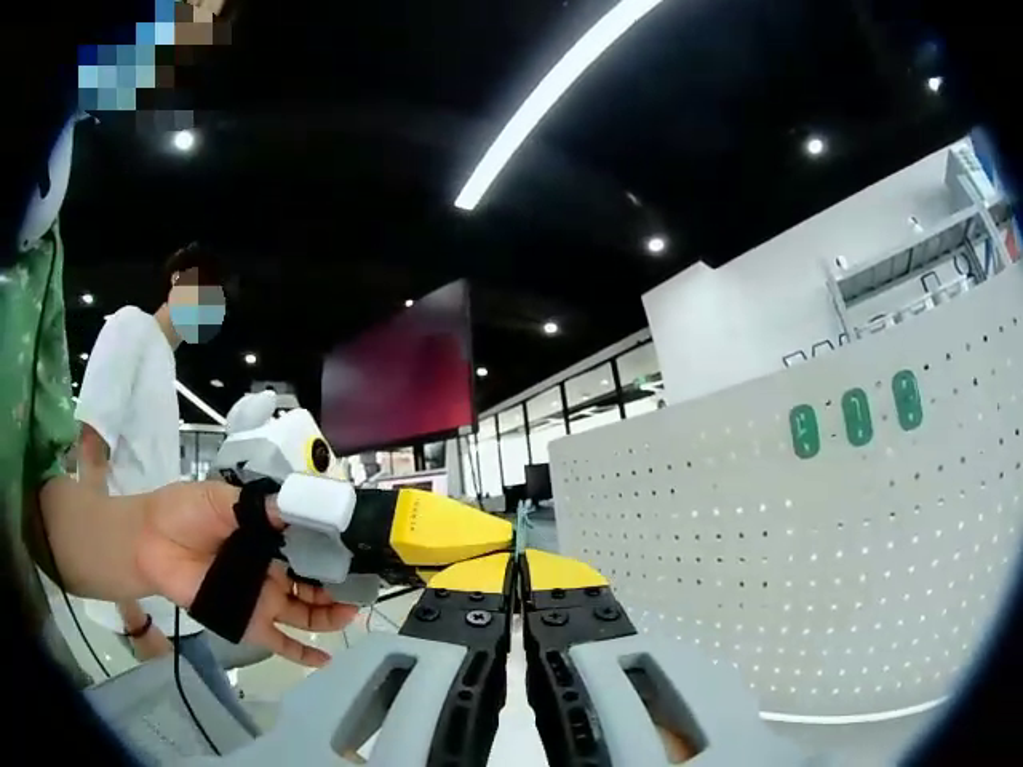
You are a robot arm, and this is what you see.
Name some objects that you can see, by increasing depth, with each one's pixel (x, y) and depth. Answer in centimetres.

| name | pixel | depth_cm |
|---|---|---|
| large black television | [406, 379] | 76.4 |
| black computer monitor | [513, 494] | 290.9 |
| black computer monitor | [537, 478] | 293.8 |

